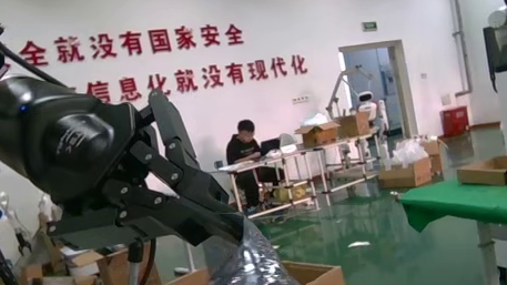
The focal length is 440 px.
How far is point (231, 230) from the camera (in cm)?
23.6
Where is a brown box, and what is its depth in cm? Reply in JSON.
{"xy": [320, 134], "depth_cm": 477.8}
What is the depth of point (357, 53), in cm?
652.0
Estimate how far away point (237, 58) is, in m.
5.653
